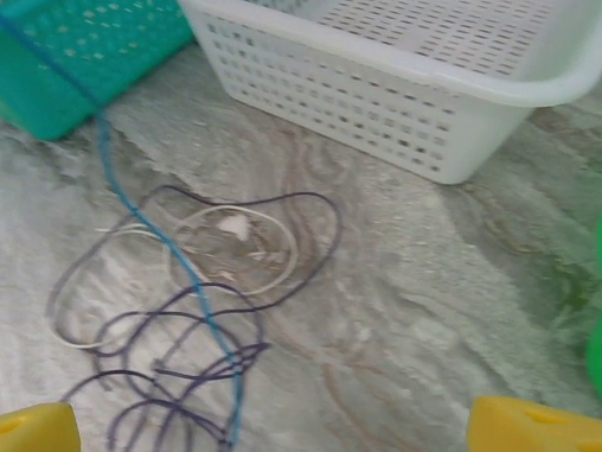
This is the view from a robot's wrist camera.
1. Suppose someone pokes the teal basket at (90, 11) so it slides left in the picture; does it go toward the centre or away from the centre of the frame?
away from the centre
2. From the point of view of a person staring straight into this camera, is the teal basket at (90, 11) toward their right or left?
right
